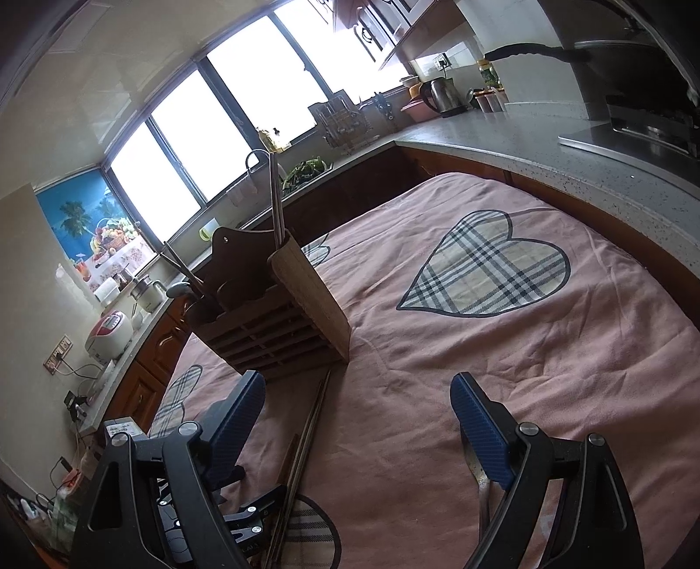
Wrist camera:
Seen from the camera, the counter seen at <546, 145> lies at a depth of 0.321 m.
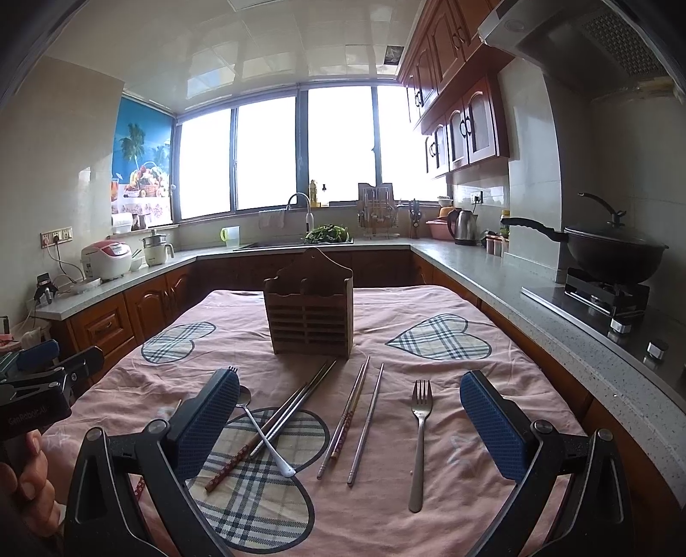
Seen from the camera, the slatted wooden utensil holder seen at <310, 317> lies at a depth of 0.437 m.
